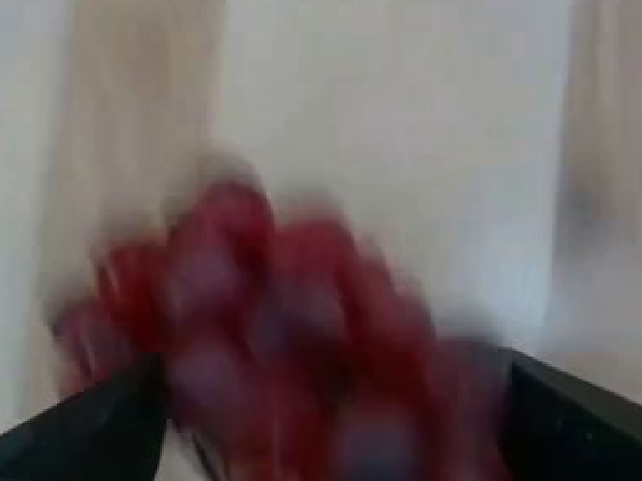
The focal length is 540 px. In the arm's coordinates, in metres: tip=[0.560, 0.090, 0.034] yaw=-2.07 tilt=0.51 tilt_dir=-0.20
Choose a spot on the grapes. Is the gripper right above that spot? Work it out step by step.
Grapes: pixel (288, 394)
Spot straight below the gripper: (329, 375)
Gap right in the picture ~ -0.008 m
Gap up in the picture ~ -0.003 m
Picture right, in the arm's axes = (cos(yaw), sin(yaw)) = (cos(-2.07), sin(-2.07)) = (-0.479, -0.878)
Picture up, in the arm's axes = (-sin(yaw), cos(yaw)) = (0.878, -0.479)
Move = gap right * picture right + gap up * picture up = -0.008 * (-0.479, -0.878) + (-0.003) * (0.878, -0.479) = (0.001, 0.008) m
Target = tip + move = (0.560, 0.090) + (0.001, 0.008) = (0.561, 0.098) m
Length of the move = sqrt(0.001**2 + 0.008**2) = 0.008 m
Lined up (within 0.02 m)? 0.008 < 0.02, so yes
